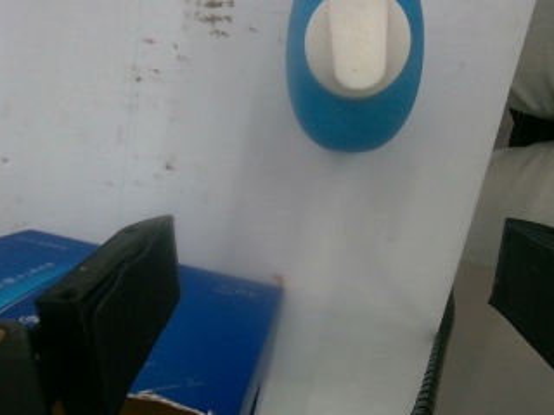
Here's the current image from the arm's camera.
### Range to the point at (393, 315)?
Around 32.0 cm.

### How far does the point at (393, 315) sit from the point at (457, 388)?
Close to 77.7 cm.

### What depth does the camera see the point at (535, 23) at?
Approximately 38.1 cm.

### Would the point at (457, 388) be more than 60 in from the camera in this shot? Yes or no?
No.

